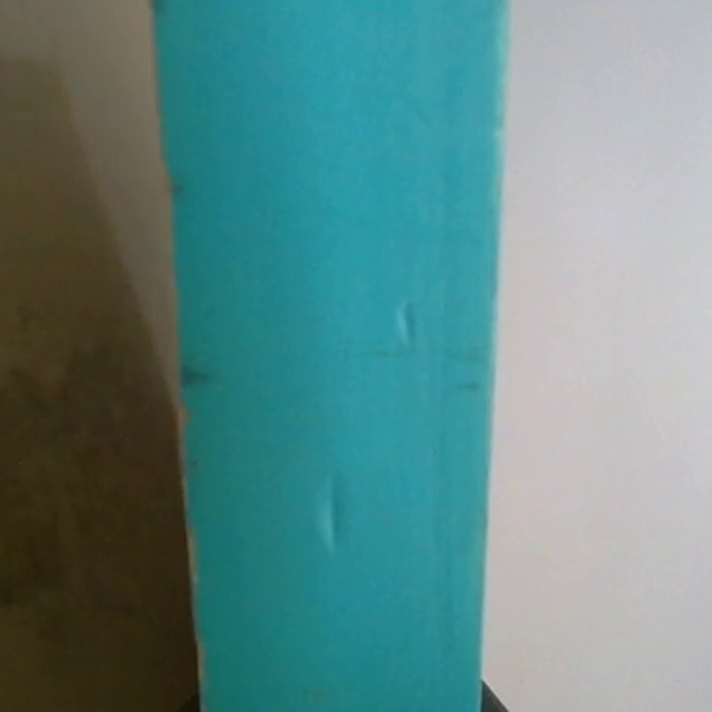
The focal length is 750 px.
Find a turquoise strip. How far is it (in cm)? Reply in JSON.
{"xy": [331, 114], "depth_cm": 5.7}
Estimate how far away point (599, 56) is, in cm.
49.4
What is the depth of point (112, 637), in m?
0.272
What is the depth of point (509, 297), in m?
0.549
